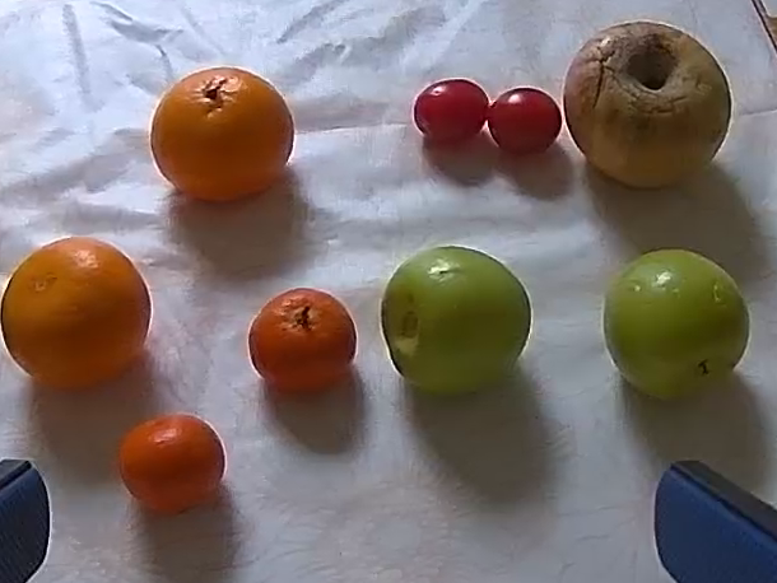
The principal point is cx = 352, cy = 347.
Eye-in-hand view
- Where would the green apple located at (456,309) be in the camera's coordinate system (x right, y down, z forward)? Give x, y, z in centimetres.
= (3.9, 2.1, 32.3)
